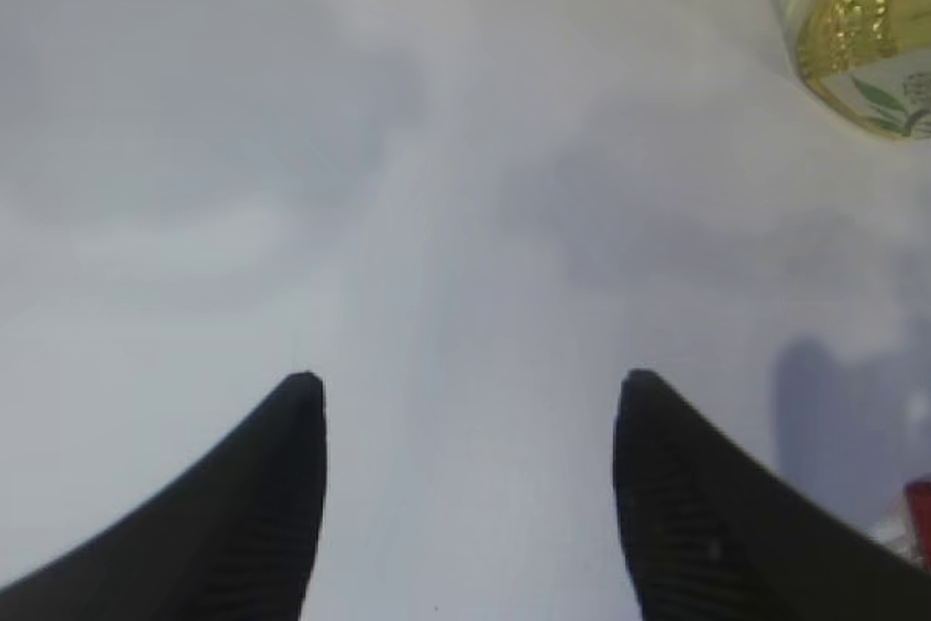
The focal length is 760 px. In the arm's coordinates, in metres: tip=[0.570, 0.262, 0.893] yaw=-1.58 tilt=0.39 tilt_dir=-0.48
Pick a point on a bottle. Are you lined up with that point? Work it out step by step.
Bottle: pixel (875, 22)
Spot straight below the gripper: (396, 315)
Offset right in the image ≈ 0.136 m
Offset up in the image ≈ 0.089 m
Image right, in the arm's axes = (cos(yaw), sin(yaw)) = (cos(-1.58), sin(-1.58)) = (-0.009, -1.000)
Image up, in the arm's axes = (-sin(yaw), cos(yaw)) = (1.000, -0.009)
Move = offset right × image right + offset up × image up = 0.136 × (-0.009, -1.000) + 0.089 × (1.000, -0.009) = (0.088, -0.137) m
Goal = tip + move = (0.570, 0.262) + (0.088, -0.137) = (0.658, 0.125) m
Distance to move = √(0.088² + (-0.137)²) = 0.163 m
Lined up (within 0.02 m)? 0.163 ≥ 0.02, so no
